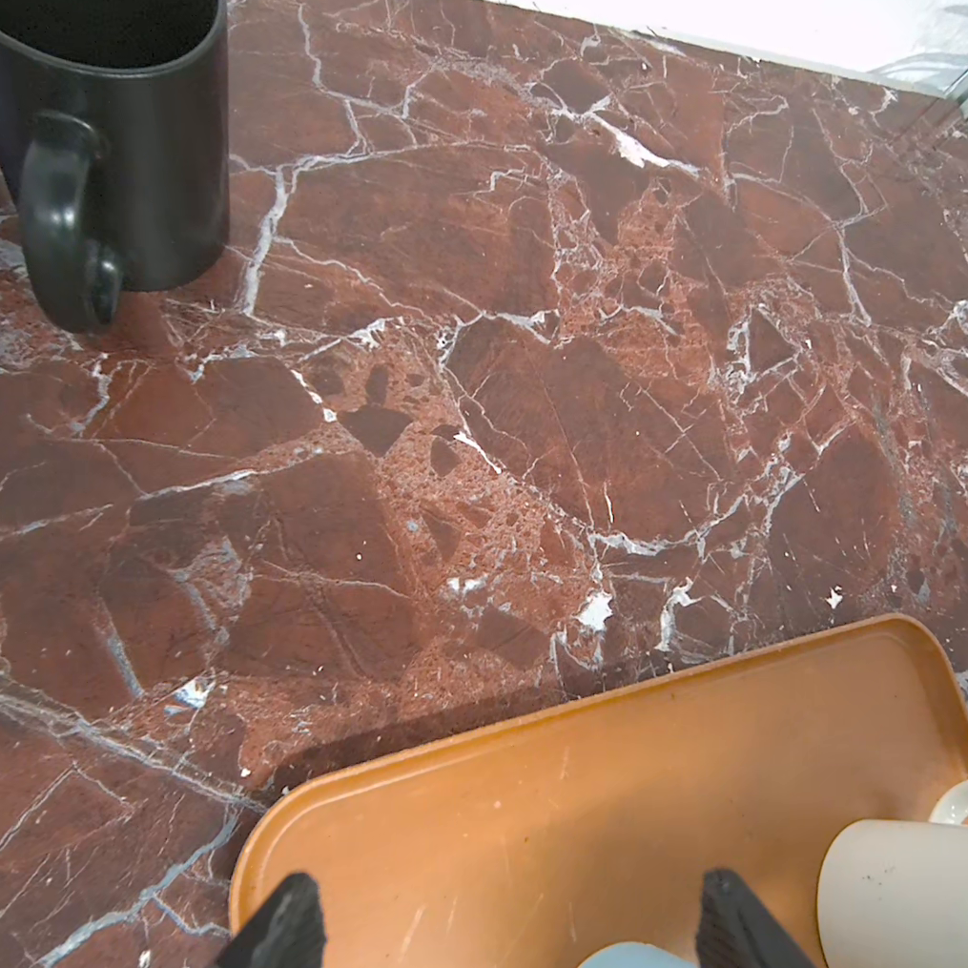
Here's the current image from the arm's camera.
(1) As seen in the picture, which way should the gripper move horizontally to close the gap between itself and the black mug seen at x=117, y=141?
Solution: left
(2) Down or up — which way should the gripper shift in the frame to approach the black mug seen at x=117, y=141?
Solution: up
